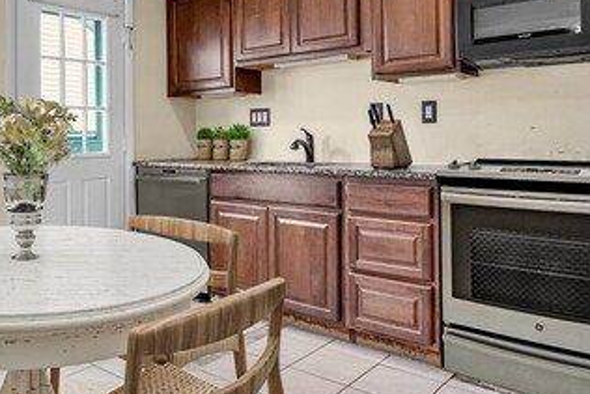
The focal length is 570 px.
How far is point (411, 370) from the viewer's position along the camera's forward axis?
9.75 feet

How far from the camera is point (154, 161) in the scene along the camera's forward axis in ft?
13.4

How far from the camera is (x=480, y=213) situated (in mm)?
2791

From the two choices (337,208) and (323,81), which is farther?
(323,81)

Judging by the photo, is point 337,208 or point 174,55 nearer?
point 337,208

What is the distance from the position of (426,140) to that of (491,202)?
2.83 feet

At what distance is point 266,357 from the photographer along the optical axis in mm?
1335

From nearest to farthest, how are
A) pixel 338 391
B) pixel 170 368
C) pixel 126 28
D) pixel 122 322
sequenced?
pixel 122 322 < pixel 170 368 < pixel 338 391 < pixel 126 28

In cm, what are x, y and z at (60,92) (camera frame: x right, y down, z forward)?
(-153, -68, 348)

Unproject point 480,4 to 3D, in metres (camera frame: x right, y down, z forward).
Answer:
(0.89, -0.95, 2.89)

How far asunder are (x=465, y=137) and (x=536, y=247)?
89 centimetres

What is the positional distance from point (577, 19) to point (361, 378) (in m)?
1.89

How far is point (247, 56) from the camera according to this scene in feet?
12.4

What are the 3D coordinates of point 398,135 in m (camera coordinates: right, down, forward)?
(0.55, -0.35, 3.24)

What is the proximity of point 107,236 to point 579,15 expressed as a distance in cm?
224

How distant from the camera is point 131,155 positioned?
398 centimetres

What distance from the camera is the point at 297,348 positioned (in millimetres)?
3167

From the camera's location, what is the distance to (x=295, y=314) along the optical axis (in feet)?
11.2

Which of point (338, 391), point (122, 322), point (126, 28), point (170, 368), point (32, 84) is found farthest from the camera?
point (126, 28)

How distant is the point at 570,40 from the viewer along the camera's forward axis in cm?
270

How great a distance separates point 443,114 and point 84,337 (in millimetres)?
2673

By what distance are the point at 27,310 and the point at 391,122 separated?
7.94 ft
